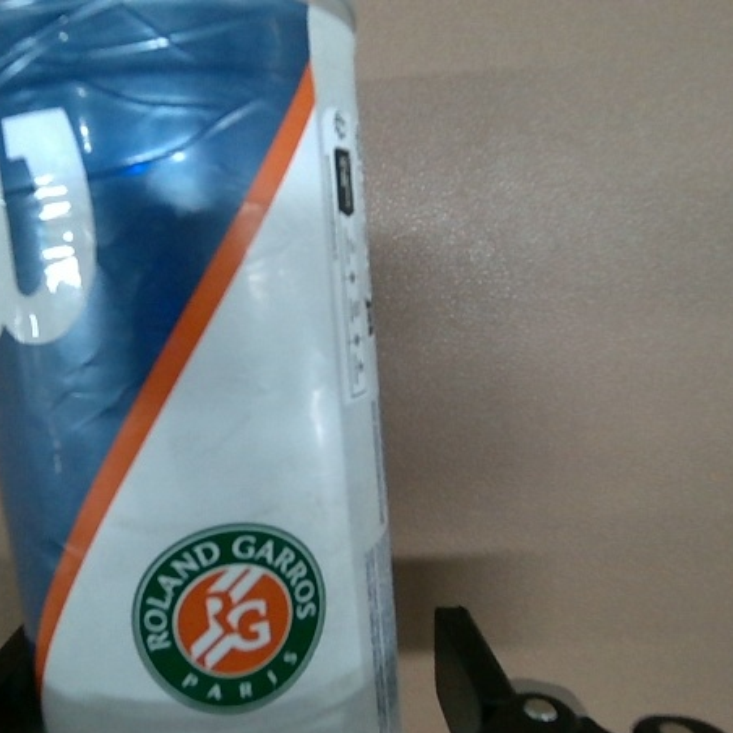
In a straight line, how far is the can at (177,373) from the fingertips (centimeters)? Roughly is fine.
10 cm.
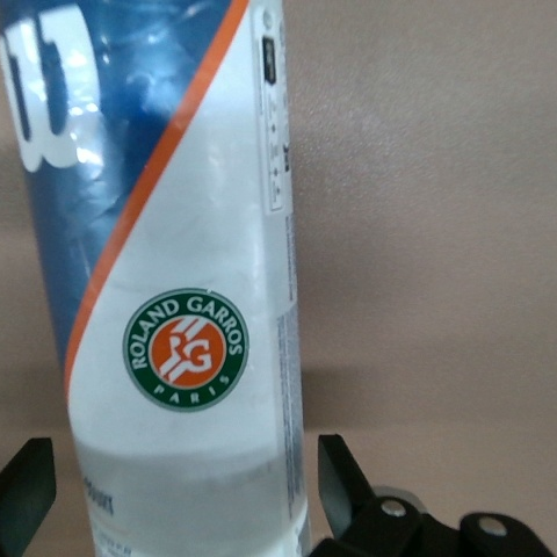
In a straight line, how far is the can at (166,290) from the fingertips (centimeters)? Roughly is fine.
8 cm.
